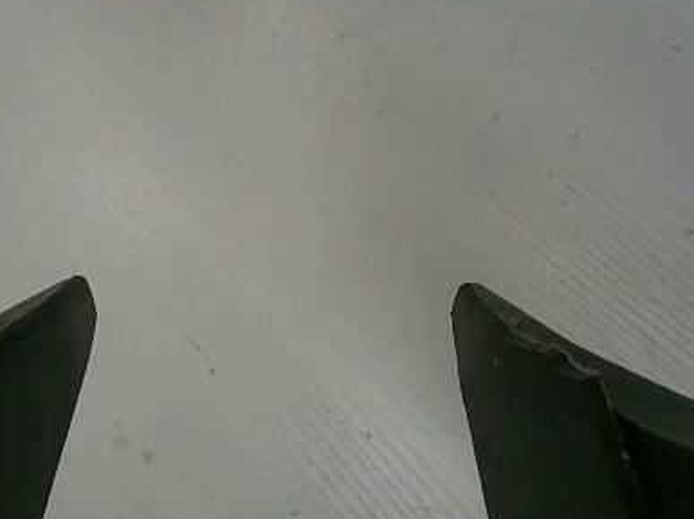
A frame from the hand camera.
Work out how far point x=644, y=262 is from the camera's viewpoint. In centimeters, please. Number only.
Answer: 25.9
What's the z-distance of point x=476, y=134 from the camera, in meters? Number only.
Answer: 0.283
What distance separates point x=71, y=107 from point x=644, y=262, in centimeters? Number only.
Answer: 27.2
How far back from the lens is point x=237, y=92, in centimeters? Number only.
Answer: 31.8
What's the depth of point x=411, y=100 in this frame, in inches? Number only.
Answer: 11.5
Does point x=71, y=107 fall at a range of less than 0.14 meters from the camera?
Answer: No
